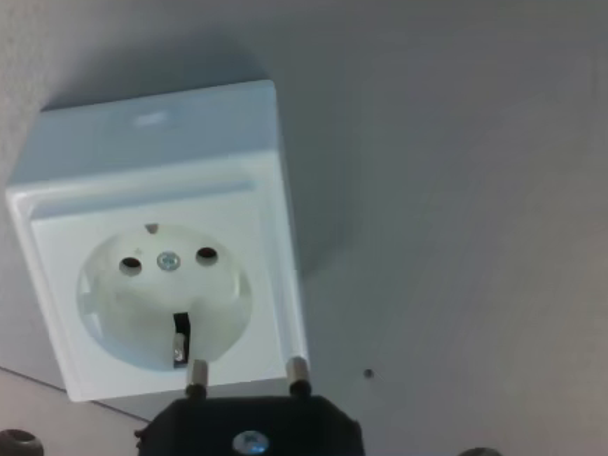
How wide is the white socket, for grasping purposes?
5.8 cm
Estimate the distance from the camera to the white socket.
18.6 cm
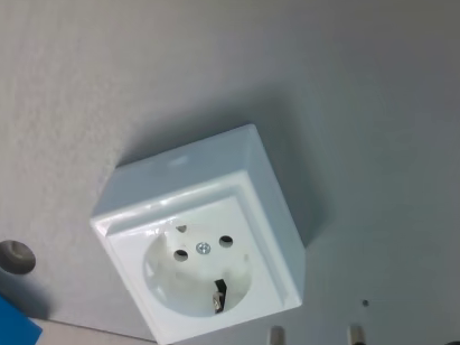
Estimate the distance from the camera to the white socket.
24.2 cm
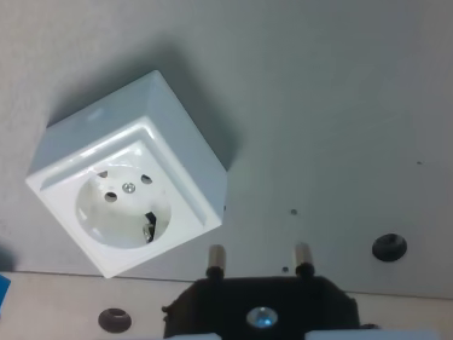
Estimate the distance from the camera to the white socket.
31.6 cm
